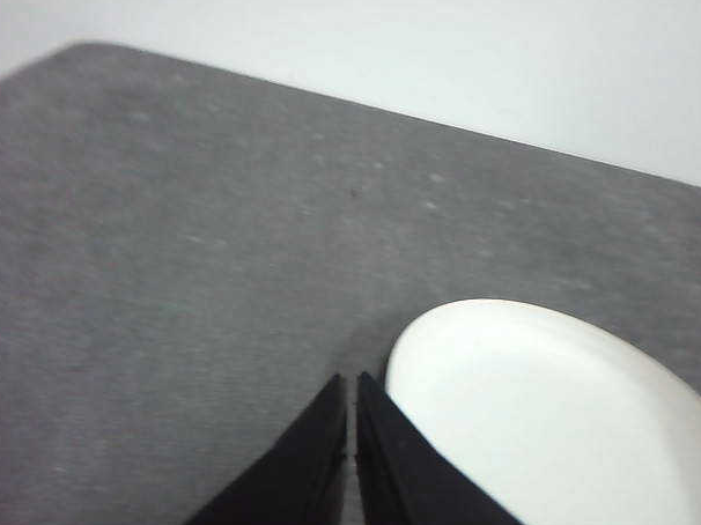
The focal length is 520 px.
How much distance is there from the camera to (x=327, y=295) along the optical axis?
0.344 meters

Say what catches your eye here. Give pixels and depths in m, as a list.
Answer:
- white plate (540, 424): 0.296 m

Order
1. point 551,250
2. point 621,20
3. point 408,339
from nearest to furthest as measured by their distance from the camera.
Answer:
1. point 408,339
2. point 551,250
3. point 621,20

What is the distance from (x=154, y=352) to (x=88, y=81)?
15.38 inches

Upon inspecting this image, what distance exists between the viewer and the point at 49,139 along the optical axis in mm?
420

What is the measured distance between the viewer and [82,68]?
0.559 m

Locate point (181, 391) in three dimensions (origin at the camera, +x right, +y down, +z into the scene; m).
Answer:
(-0.081, 0.062, 0.253)

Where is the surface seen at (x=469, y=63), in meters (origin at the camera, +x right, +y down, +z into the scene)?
(0.155, -0.262, 0.691)

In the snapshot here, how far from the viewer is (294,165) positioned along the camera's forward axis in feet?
1.628

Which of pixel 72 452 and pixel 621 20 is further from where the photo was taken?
pixel 621 20

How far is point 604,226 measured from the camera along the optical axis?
57.0cm

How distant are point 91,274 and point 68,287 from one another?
0.64 inches

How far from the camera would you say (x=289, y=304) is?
0.326 m

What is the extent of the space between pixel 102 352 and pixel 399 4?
1.843 ft

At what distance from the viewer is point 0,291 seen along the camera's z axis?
27.5cm

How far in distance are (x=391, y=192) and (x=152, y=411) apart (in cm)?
32.3

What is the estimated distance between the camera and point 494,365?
1.067ft
